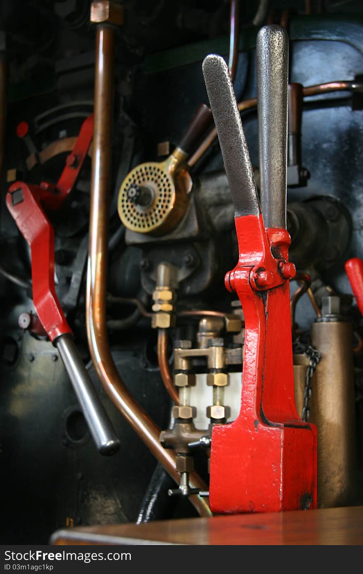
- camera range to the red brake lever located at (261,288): 1.11 m.
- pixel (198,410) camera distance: 1.51 m.
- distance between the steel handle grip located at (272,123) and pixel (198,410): 0.53 m.
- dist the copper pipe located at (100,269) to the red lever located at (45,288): 0.10 m.
